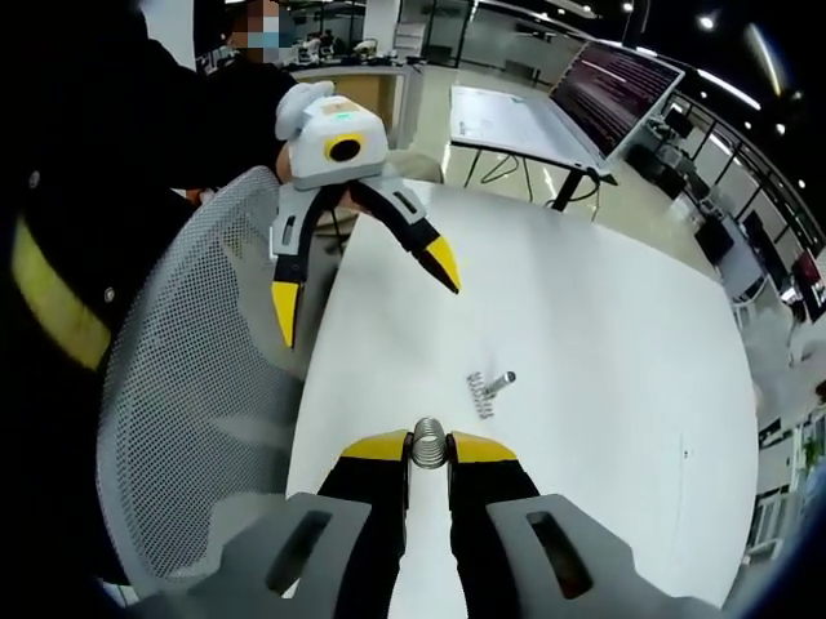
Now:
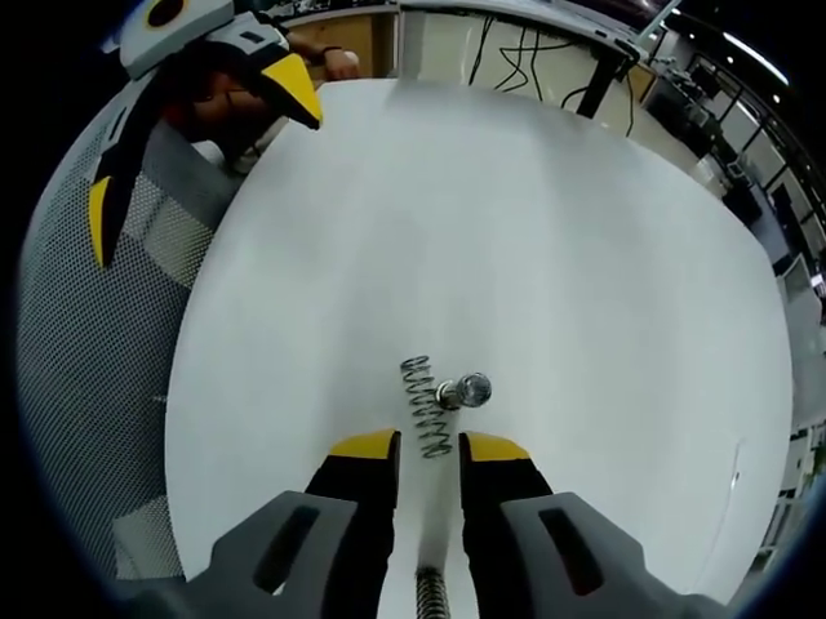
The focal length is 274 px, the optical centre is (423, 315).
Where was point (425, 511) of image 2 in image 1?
hidden
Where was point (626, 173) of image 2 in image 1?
[586, 255]
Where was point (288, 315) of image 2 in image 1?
[402, 353]
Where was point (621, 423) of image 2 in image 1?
[579, 406]
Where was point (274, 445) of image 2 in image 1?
[399, 424]
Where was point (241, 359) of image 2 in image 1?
[373, 377]
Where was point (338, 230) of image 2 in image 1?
[423, 306]
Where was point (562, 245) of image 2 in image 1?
[540, 313]
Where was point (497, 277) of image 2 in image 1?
[508, 333]
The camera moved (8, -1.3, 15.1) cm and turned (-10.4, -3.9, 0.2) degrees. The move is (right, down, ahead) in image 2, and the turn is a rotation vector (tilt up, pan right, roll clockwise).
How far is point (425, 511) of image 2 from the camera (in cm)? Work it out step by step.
In image 1: hidden, so can't triangulate
Depth by eye ≈ 12.0 cm
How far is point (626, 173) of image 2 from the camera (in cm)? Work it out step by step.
In image 1: (586, 255)
Lens distortion: too large to triangulate
Depth by eye ≈ 22.8 cm
